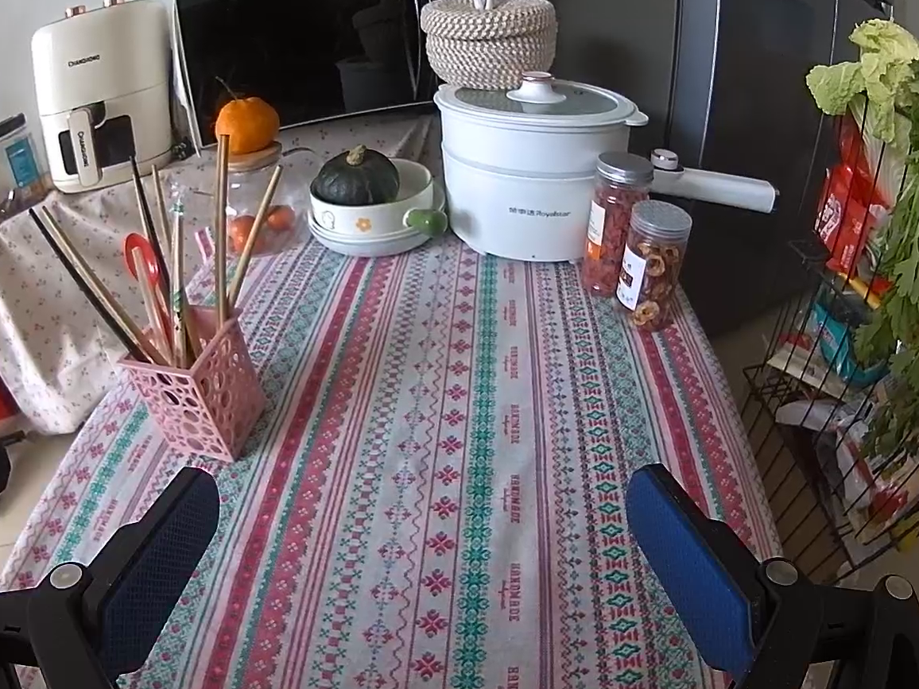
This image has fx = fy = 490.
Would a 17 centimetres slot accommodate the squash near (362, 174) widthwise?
Yes
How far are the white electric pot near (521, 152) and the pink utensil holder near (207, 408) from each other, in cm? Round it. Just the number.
36
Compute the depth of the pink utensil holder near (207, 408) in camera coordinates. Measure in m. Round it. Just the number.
0.32
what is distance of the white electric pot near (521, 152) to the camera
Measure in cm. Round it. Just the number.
45
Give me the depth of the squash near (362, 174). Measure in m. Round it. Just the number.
0.54
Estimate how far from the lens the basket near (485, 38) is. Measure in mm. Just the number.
472
